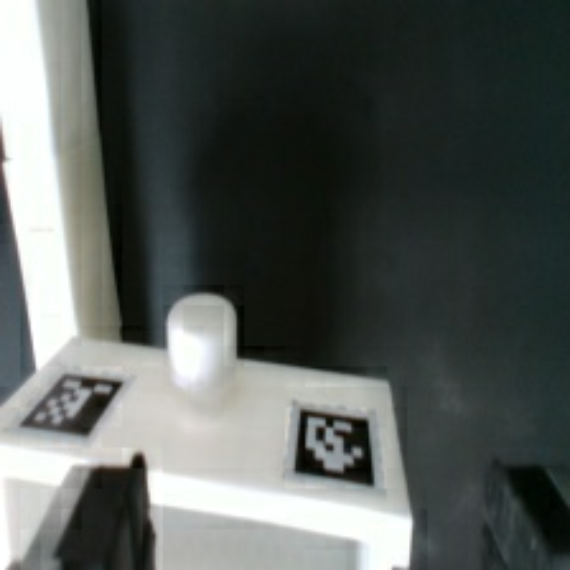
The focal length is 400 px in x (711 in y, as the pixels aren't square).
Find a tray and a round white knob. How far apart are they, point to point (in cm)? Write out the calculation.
Tray: at (230, 428), depth ~ 11.2 cm
Round white knob: at (204, 344), depth ~ 10.3 cm
Difference in the image plane ~ 1.5 cm
Depth difference = 11.2 - 10.3 = 0.9 cm
Total distance = sqrt(difference in the image plane**2 + depth difference**2) = sqrt(1.5**2 + 0.9**2) = 1.7 cm
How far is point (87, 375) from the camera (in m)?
0.127
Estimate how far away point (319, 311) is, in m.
0.178
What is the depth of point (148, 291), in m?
0.186
